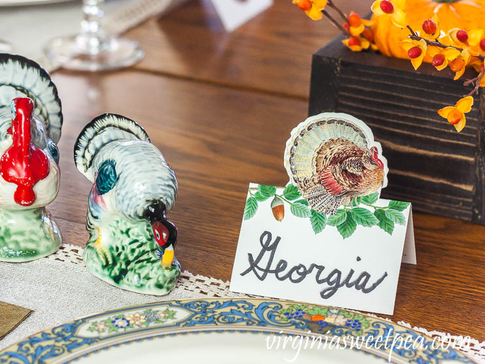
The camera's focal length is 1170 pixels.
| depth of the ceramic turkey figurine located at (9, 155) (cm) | 51.5 |
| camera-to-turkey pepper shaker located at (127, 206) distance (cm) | 50.6 |
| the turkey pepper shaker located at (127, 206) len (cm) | 8.1 |
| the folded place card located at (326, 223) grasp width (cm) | 8.6 |
